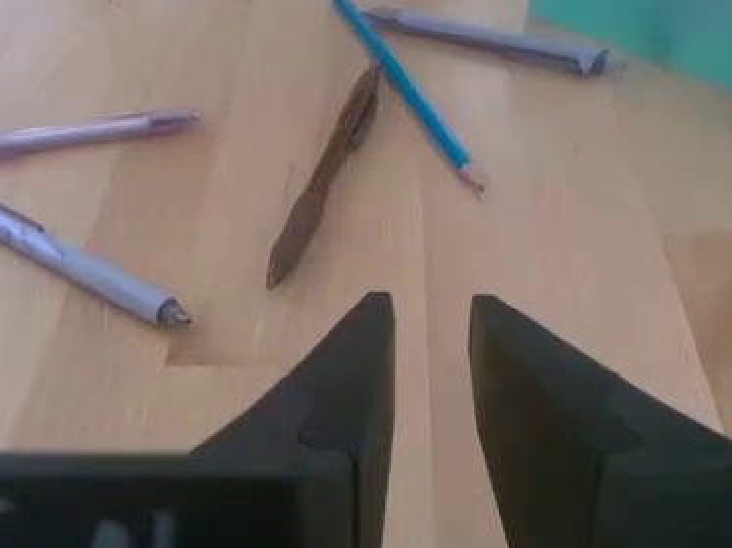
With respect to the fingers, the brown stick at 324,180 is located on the left.
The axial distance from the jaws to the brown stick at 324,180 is 17 cm.
